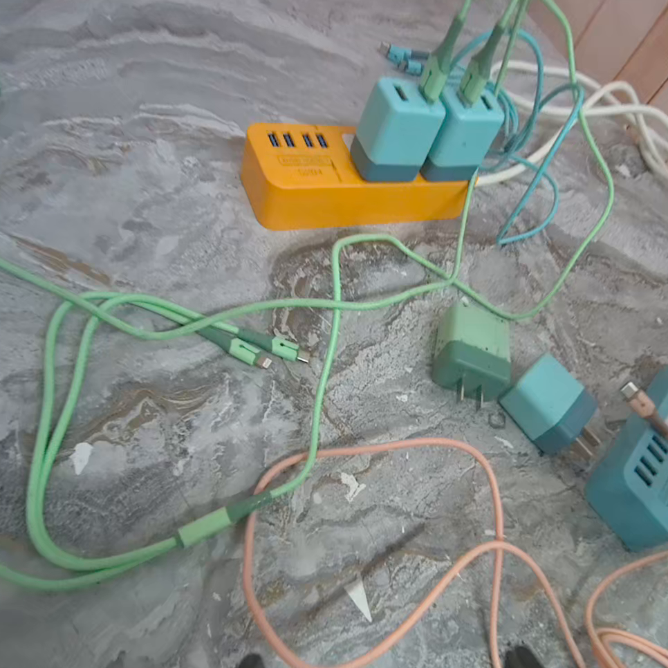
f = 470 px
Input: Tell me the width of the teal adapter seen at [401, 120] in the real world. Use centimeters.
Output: Approx. 4.2 cm
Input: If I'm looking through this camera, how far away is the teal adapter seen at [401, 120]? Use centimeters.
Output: Approx. 25.0 cm
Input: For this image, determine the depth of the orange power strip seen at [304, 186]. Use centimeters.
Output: Approx. 26.2 cm
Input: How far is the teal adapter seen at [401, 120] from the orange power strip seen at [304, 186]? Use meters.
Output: Approx. 0.062 m
